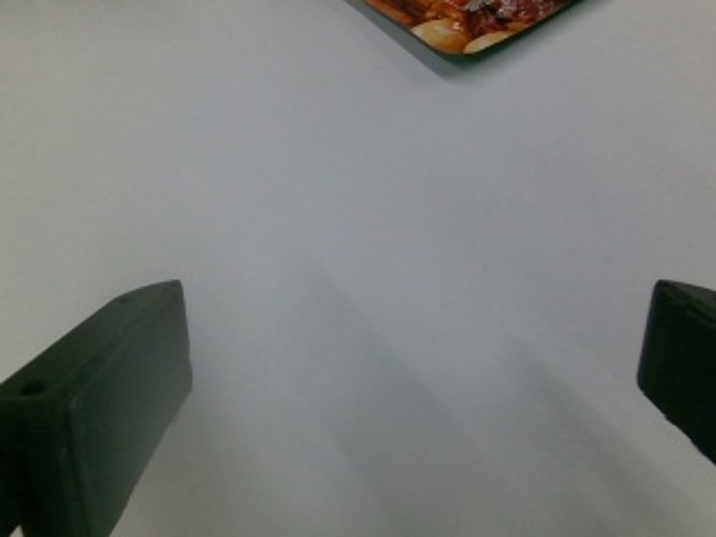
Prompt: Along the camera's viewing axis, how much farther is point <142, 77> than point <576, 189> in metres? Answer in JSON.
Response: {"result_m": 0.049}

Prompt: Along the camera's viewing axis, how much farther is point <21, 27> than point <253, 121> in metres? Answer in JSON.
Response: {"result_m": 0.047}

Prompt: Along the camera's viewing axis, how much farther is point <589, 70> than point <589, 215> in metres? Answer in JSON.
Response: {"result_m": 0.030}

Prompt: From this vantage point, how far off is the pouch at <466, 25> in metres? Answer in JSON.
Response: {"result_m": 0.183}

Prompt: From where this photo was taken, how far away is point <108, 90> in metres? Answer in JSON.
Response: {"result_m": 0.197}

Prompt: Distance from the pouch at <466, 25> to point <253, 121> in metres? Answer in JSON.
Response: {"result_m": 0.088}

